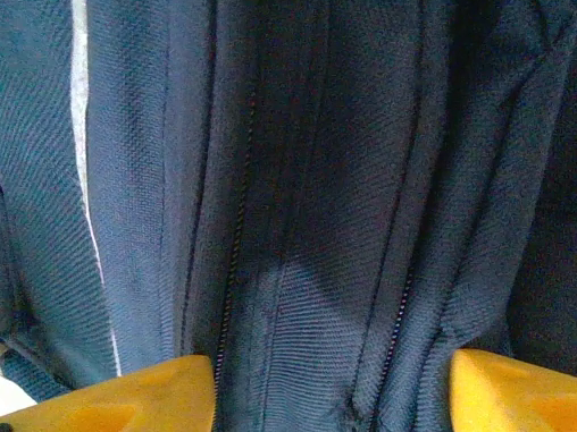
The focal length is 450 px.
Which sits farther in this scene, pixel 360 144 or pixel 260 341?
pixel 260 341

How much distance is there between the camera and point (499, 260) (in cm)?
8.0

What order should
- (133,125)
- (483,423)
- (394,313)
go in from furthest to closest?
(133,125), (394,313), (483,423)

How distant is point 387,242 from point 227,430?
0.244 ft

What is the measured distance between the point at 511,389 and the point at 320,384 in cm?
4.5

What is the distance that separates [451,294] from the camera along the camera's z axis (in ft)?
0.280

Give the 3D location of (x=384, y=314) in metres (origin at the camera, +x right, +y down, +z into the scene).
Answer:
(0.020, 0.021, 0.094)

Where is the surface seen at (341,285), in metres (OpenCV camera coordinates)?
(0.011, 0.015, 0.097)

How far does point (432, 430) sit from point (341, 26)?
0.084 m

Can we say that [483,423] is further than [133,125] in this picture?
No

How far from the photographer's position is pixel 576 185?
8.2 cm

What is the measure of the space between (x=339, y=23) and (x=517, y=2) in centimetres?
3.2

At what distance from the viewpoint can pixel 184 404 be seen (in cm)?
7.8

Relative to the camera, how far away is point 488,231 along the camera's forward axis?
0.081 m

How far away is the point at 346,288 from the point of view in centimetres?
9.6

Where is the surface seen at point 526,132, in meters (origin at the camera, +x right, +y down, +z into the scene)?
(0.041, -0.015, 0.075)

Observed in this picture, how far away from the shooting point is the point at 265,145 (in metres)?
0.100

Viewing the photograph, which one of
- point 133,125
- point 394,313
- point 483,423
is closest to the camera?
point 483,423

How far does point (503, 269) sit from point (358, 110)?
0.041m

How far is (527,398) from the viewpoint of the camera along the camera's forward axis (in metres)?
0.067

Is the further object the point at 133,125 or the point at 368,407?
the point at 133,125

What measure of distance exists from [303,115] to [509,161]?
42mm

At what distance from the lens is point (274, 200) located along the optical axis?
10.3 centimetres
